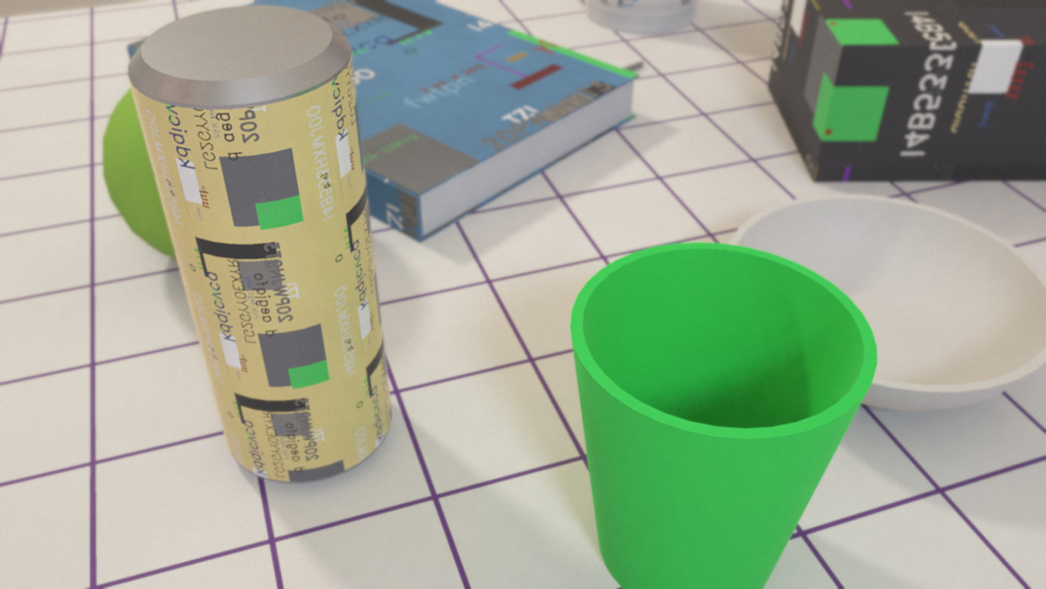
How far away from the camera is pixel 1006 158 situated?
0.431m

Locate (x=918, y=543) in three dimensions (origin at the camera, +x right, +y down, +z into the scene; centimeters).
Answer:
(11.5, 7.2, 28.0)

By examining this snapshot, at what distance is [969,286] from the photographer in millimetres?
354

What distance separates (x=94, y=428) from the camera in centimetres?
31.5

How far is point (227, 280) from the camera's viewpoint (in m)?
0.245

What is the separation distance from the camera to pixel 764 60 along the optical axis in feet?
1.780

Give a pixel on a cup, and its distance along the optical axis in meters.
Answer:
(717, 371), 0.275 meters

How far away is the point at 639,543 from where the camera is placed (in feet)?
0.801

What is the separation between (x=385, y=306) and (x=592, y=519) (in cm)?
12.5

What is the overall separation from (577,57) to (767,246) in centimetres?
17.4

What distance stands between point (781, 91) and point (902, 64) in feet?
0.293

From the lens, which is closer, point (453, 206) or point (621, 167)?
point (453, 206)

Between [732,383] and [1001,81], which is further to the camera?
[1001,81]

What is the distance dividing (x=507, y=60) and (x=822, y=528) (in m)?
0.291

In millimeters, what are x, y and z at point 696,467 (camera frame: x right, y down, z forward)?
(38, 38, 212)

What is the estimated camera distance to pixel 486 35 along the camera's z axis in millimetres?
511

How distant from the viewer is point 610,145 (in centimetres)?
46.5

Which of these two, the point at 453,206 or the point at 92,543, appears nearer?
the point at 92,543
